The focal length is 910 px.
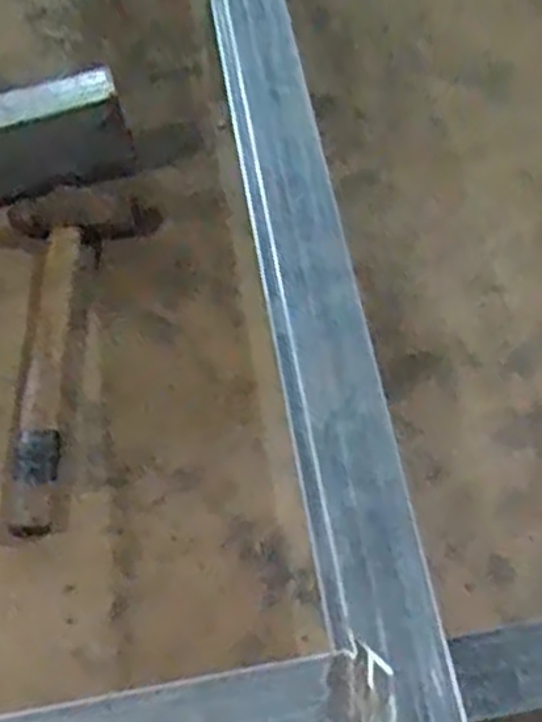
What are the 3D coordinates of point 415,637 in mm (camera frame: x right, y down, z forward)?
(75, 144, 460)

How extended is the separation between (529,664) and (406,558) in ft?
0.320

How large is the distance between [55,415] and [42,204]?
9.41 inches

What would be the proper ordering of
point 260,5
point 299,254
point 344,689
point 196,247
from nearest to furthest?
point 344,689
point 299,254
point 260,5
point 196,247

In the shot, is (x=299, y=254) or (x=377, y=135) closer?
(x=299, y=254)

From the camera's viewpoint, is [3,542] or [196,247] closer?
[3,542]

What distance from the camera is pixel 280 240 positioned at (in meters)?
0.654

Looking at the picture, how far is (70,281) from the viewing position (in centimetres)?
87.4

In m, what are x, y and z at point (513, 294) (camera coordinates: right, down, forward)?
(0.219, -0.059, 0.818)

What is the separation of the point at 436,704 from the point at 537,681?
0.082 metres

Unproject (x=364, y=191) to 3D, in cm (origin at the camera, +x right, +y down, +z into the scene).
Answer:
(9.2, -16.5, 90.6)

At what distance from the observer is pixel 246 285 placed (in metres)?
0.842

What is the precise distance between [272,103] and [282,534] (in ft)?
1.116

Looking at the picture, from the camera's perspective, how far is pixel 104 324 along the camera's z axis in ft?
2.772

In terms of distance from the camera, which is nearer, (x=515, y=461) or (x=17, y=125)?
(x=515, y=461)

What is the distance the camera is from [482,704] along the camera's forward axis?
47.9 centimetres

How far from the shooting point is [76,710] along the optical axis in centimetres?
45.7

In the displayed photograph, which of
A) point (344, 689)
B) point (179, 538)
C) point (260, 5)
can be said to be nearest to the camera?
point (344, 689)

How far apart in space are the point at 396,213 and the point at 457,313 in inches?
5.25

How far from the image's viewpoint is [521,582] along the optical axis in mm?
656

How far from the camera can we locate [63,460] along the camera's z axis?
29.57 inches

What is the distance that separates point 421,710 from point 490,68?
78.9 cm

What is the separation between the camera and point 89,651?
66.5cm
